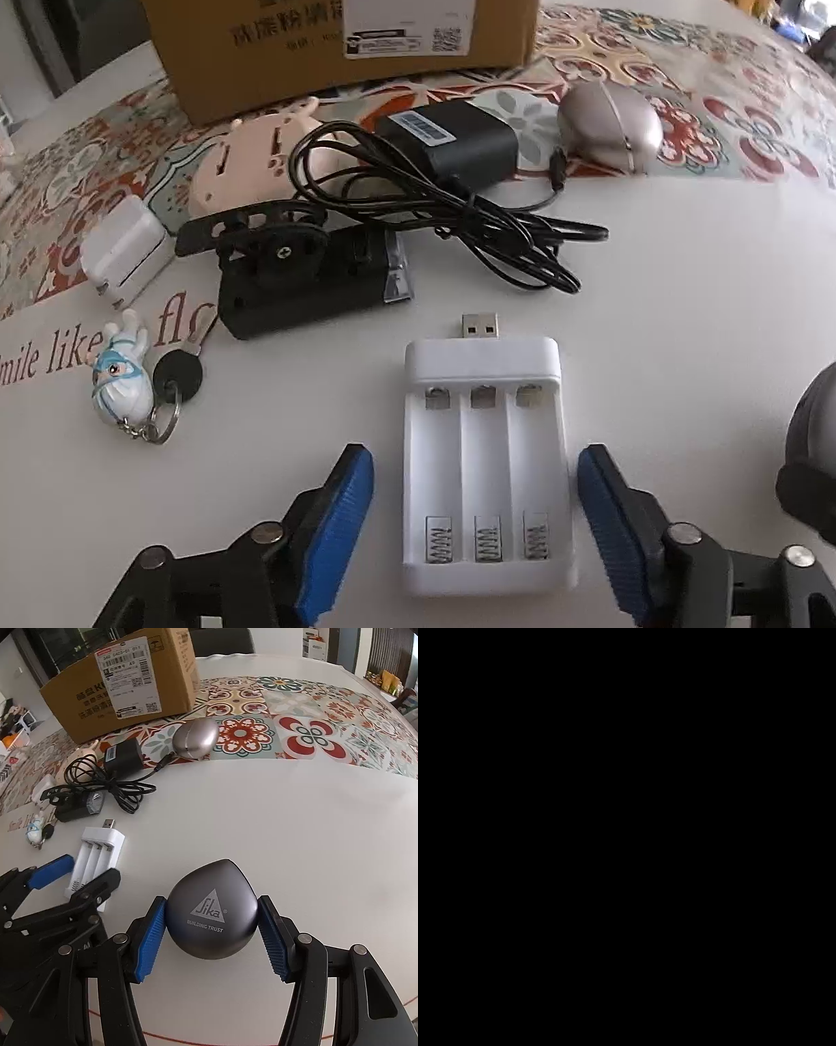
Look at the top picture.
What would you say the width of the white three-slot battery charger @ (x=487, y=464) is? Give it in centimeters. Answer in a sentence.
The physical width of the white three-slot battery charger @ (x=487, y=464) comes out to 4.8 centimeters.
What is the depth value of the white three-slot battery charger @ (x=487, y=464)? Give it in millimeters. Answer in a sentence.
The white three-slot battery charger @ (x=487, y=464) is at a depth of 120 millimeters.
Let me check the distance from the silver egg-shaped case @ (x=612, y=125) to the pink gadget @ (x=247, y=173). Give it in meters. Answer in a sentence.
The silver egg-shaped case @ (x=612, y=125) and the pink gadget @ (x=247, y=173) are 0.159 meters apart.
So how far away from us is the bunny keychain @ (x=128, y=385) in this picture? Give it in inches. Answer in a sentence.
The camera sees the bunny keychain @ (x=128, y=385) at a depth of 4.4 inches.
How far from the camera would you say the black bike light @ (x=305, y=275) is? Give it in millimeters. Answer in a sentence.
The black bike light @ (x=305, y=275) lies at roughly 128 millimeters from the camera.
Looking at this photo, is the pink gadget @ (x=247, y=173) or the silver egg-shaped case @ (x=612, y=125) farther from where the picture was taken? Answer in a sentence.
Comparing the pink gadget @ (x=247, y=173) with the silver egg-shaped case @ (x=612, y=125), the object at greater depth is the silver egg-shaped case.
